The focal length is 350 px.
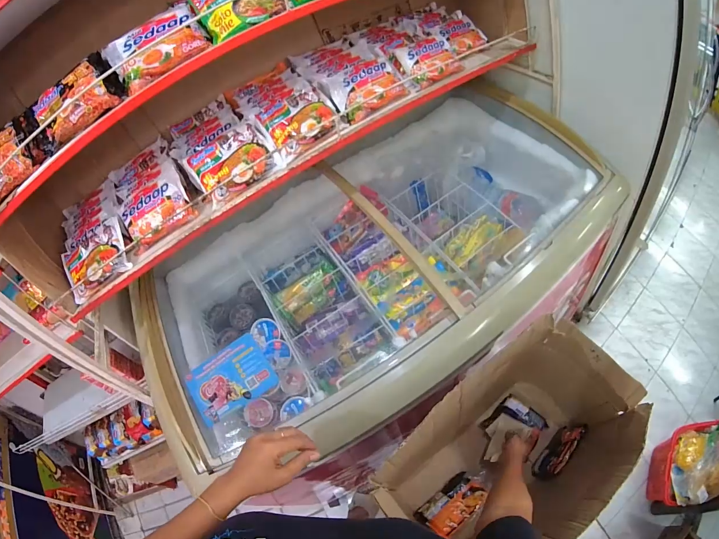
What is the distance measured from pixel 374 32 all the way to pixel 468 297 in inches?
25.34

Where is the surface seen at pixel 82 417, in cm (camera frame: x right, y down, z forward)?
(-82.1, 48.2, 76.3)

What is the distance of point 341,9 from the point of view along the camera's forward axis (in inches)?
26.59

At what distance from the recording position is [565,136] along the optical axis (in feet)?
2.46

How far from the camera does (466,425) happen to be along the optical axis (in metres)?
0.79

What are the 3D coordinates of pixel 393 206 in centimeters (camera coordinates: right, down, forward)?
(9.8, -17.6, 98.0)

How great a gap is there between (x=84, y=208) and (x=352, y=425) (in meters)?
0.71

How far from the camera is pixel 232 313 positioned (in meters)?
0.95

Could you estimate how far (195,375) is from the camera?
604 mm

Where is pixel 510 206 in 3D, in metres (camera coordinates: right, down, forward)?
(0.397, -0.154, 0.848)

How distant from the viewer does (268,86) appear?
25.64 inches

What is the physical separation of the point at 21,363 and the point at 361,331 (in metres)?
0.89

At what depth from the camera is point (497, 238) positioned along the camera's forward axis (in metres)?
0.87

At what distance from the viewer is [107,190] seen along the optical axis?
1.991 feet

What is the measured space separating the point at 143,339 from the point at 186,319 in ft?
0.54

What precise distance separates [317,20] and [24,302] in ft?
3.65

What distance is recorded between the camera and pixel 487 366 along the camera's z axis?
21.55 inches
